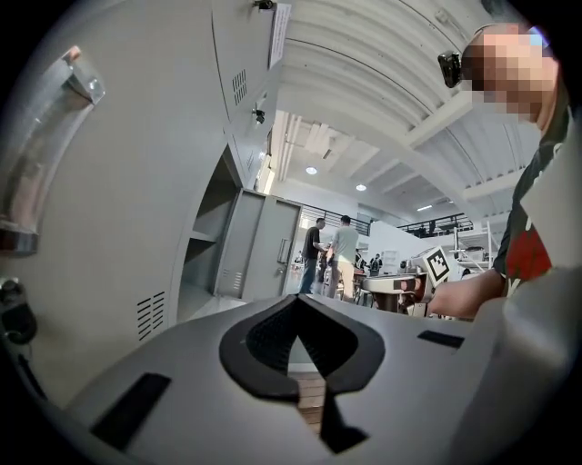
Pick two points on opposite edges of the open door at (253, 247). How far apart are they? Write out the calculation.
Actual size: about 24.9 cm
Edges: (226, 240), (289, 256)
Size in pixels = sqrt((289 - 226)^2 + (256 - 240)^2) = 65 px
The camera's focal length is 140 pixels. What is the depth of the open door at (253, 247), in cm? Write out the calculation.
Depth = focal length * actual size / size in pixels = 140 * 24.9 / 65 = 53.6 cm
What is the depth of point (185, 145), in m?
0.147
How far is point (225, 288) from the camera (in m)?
0.456
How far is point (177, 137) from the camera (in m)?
0.125
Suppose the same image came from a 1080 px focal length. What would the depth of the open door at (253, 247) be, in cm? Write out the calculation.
Depth = focal length * actual size / size in pixels = 1080 * 24.9 / 65 = 413.7 cm
